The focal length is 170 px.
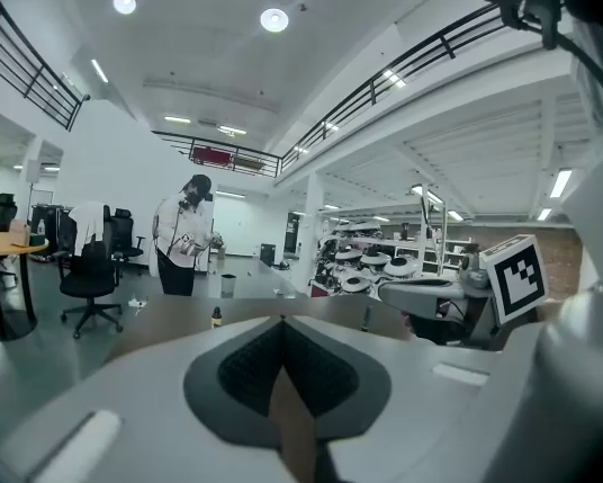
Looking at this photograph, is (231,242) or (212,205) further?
(231,242)

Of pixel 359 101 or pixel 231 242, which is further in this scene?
pixel 231 242

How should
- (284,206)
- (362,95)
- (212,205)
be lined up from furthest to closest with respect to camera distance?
(284,206) → (212,205) → (362,95)

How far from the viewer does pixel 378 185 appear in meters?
4.036

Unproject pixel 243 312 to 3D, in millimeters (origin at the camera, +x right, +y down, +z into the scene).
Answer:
(-219, 277, 607)

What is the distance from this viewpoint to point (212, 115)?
218.10 inches

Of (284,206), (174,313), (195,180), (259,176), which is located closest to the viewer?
(174,313)

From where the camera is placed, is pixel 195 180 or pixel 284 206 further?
pixel 284 206

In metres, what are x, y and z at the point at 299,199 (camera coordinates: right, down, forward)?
(-0.053, -1.629, 6.524)

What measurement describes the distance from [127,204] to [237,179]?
10.102 ft

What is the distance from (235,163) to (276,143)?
2500 mm

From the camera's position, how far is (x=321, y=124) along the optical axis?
3.405 m

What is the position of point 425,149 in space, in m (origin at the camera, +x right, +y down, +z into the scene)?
(1.929, -1.375, 2.131)

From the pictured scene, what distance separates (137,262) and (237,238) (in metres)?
3.444

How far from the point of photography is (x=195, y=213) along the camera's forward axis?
126.1 centimetres

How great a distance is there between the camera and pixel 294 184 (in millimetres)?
4181

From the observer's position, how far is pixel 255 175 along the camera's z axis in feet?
16.928

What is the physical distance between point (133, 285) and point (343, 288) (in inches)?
123.69

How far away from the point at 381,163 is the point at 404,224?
1836mm

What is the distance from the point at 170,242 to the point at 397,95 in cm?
270.1

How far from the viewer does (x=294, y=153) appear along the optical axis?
16.193ft

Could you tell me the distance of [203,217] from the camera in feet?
4.451

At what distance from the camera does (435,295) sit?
6.05 inches
